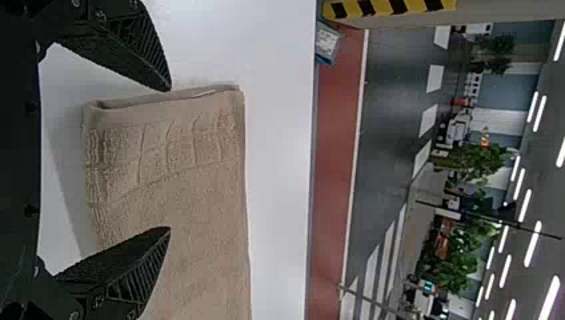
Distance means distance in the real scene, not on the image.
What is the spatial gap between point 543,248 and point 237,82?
27.473 ft

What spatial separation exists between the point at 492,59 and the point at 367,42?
12.094m

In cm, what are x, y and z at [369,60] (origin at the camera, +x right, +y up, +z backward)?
(90.3, 101.7, -298.2)

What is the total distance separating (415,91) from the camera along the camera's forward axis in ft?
16.256

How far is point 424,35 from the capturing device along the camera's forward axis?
15.658ft

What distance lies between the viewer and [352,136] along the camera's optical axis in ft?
9.838

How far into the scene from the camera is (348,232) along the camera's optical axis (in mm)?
3425

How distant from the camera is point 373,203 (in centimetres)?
412.6

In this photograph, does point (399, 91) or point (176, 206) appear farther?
point (399, 91)

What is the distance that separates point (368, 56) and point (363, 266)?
297.5 centimetres

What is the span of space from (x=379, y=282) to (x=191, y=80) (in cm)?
593.8

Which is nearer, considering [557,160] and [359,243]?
[359,243]

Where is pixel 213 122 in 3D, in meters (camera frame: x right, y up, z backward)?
(-0.069, 0.037, -0.288)

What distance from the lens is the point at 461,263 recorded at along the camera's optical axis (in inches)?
381.03

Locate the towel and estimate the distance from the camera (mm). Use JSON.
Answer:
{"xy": [187, 174], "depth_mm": 278}

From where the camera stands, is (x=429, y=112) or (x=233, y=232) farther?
(x=429, y=112)

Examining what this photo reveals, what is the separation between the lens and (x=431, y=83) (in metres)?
6.032

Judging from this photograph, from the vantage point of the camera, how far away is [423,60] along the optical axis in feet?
16.643
